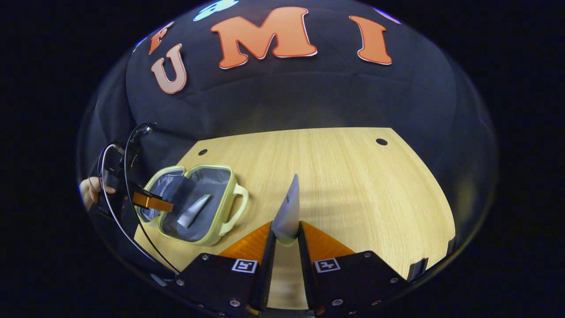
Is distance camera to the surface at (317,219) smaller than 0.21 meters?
No
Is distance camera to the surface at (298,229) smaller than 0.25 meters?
Yes
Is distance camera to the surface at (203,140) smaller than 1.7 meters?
Yes
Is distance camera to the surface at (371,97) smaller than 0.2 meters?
No
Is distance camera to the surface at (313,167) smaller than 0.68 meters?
Yes
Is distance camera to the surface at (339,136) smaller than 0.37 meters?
No
